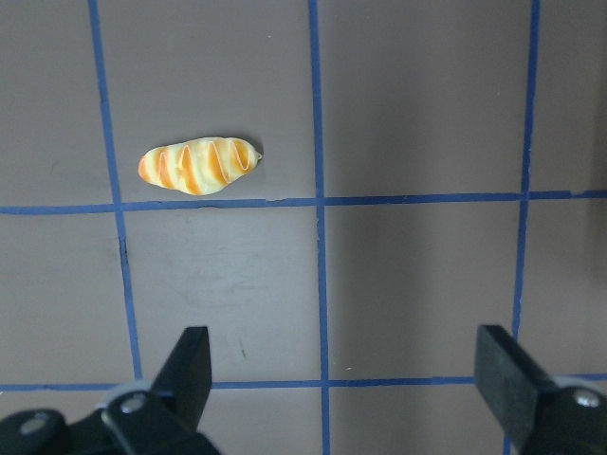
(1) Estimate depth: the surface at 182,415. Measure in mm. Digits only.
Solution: 112
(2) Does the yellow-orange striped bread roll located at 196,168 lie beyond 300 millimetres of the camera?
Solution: yep
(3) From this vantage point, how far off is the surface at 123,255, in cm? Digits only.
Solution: 54
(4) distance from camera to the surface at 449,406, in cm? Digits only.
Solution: 58
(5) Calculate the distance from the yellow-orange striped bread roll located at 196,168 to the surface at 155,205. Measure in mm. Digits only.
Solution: 86
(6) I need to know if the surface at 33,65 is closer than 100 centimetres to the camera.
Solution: yep
